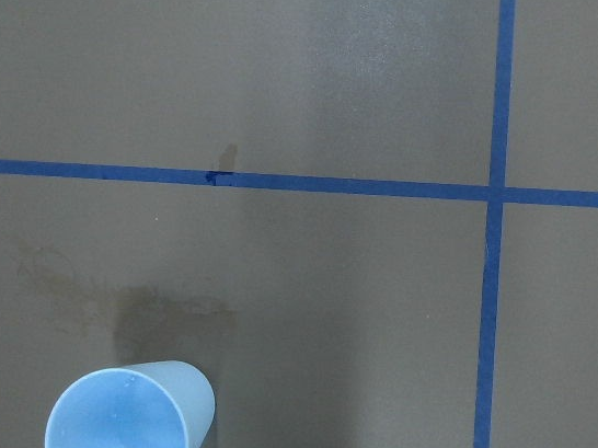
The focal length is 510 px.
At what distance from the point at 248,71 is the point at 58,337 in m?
0.224

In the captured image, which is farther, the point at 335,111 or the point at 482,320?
the point at 335,111

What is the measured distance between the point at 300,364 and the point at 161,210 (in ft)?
0.458

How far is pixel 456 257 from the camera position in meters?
0.322

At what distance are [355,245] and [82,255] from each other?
7.38 inches

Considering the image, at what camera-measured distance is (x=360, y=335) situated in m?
0.326

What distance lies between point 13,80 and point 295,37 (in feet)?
0.667

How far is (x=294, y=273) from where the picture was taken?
0.334 meters

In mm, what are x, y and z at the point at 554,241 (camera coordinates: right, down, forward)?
(163, 11, 316)

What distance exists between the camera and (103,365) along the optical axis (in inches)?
13.63

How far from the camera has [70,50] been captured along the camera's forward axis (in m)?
0.365

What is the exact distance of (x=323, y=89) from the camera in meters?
0.341

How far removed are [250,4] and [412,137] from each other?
144 mm

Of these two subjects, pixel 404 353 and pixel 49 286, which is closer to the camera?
pixel 404 353

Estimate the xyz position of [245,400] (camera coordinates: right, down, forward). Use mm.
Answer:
(-35, 117, 333)

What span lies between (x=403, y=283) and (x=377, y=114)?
113mm

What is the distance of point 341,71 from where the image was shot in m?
0.340

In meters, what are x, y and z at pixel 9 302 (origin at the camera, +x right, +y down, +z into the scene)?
(-0.202, 0.055, 0.357)

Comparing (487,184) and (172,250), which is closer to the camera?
(487,184)

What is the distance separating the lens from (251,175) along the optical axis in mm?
343

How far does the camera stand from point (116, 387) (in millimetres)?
318
